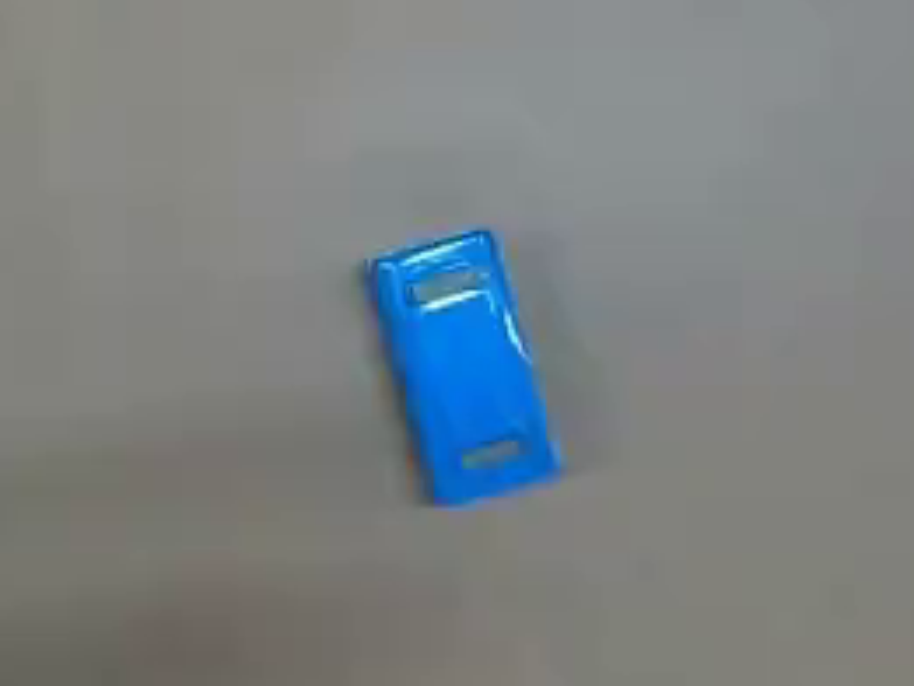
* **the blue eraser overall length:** 10.7 cm.
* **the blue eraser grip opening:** 5.8 cm.
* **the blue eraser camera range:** 55.9 cm.
